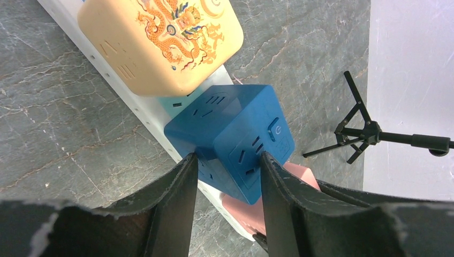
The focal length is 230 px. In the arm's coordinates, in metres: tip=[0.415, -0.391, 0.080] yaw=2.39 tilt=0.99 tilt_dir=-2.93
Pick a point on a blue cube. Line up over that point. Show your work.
Blue cube: at (231, 126)
Spot straight below the gripper: (227, 158)
Gap right in the image ≈ -0.010 m
Gap up in the image ≈ 0.022 m
Image right, in the arm's axes = (cos(yaw), sin(yaw)) = (cos(2.39), sin(2.39)) = (-0.731, 0.683)
Image up, in the arm's axes = (-sin(yaw), cos(yaw)) = (-0.683, -0.731)
Move = gap right × image right + gap up × image up = -0.010 × (-0.731, 0.683) + 0.022 × (-0.683, -0.731) = (-0.008, -0.023) m
Goal = tip + move = (0.415, -0.391) + (-0.008, -0.023) = (0.407, -0.414) m
Length of the move = √((-0.008)² + (-0.023)²) = 0.024 m
Already lined up (within 0.02 m)? 0.024 ≥ 0.02, so no
